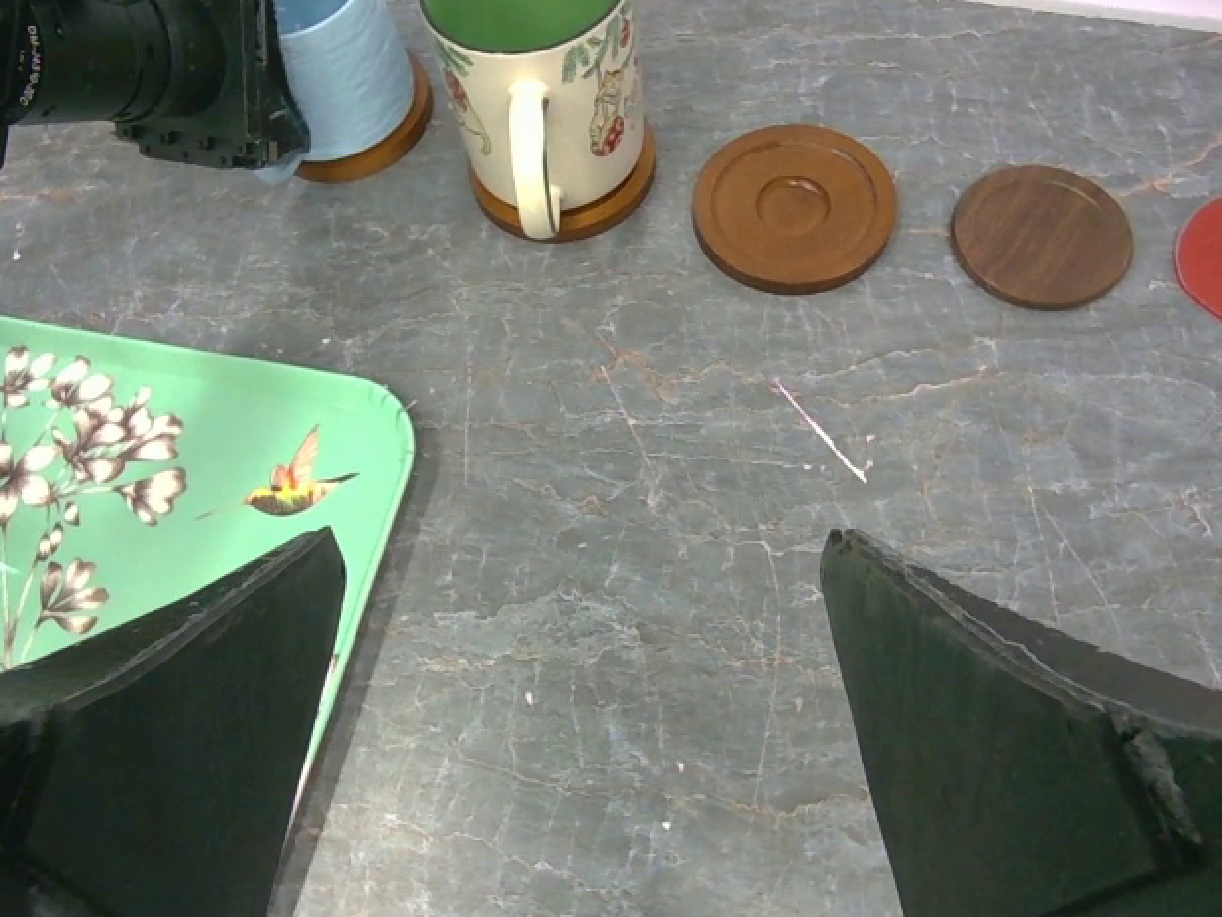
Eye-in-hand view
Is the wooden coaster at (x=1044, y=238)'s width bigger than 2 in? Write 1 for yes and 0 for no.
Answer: 1
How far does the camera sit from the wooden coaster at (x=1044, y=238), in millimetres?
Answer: 445 mm
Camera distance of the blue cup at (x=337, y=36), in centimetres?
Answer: 44.9 cm
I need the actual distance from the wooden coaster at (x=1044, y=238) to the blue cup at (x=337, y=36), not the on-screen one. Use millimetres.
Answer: 386 mm
